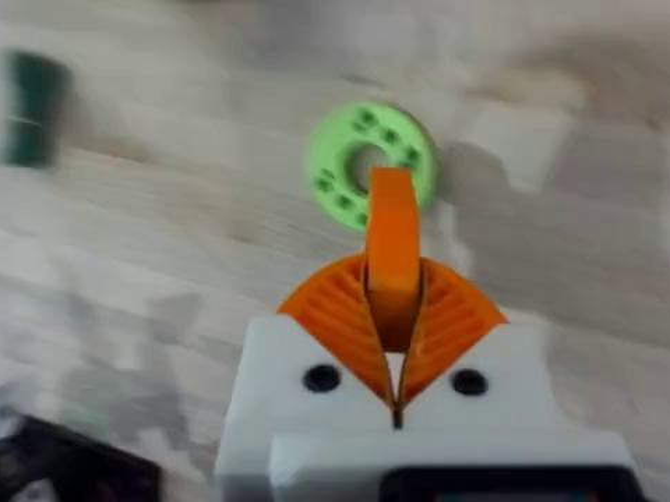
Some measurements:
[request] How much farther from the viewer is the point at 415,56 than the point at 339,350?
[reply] 0.187 m
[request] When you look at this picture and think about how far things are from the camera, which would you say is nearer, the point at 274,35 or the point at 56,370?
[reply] The point at 274,35
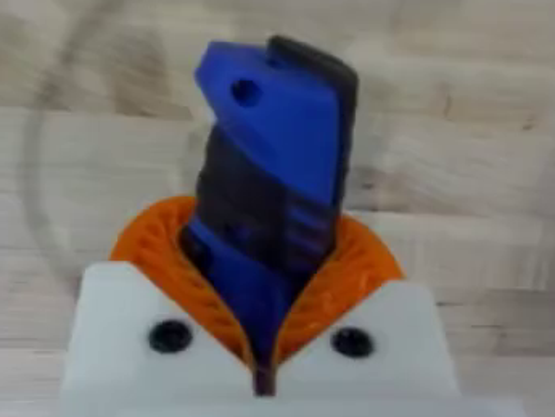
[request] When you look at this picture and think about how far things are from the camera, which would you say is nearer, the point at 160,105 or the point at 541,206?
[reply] The point at 160,105
